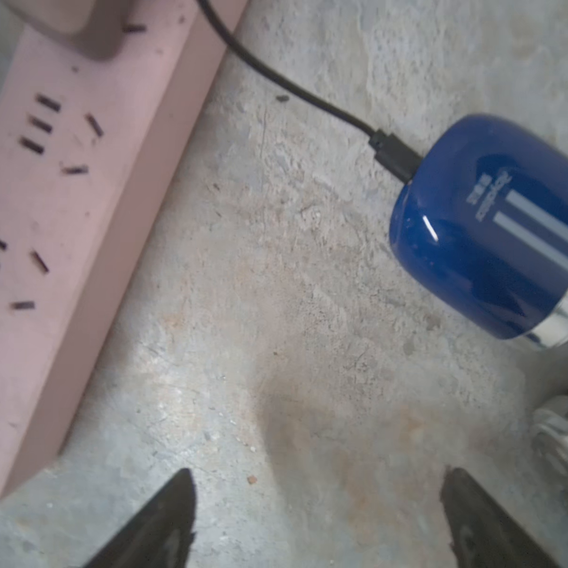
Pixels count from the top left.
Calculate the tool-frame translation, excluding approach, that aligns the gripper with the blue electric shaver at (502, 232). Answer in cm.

Right 5.4 cm, up 6.2 cm.

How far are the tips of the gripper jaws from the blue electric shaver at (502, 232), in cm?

About 8.9 cm.

